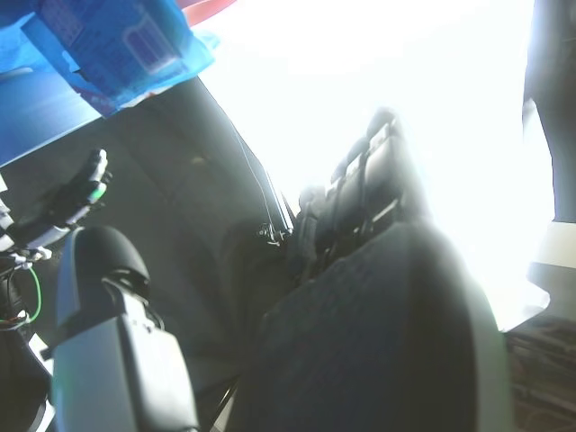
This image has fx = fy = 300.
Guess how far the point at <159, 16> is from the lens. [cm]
13.4

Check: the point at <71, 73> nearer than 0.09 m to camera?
No

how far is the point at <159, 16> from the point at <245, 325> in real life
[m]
1.006

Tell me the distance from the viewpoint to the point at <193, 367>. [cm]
89.8

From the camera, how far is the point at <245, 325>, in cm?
103.0

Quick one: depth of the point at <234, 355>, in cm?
99.3

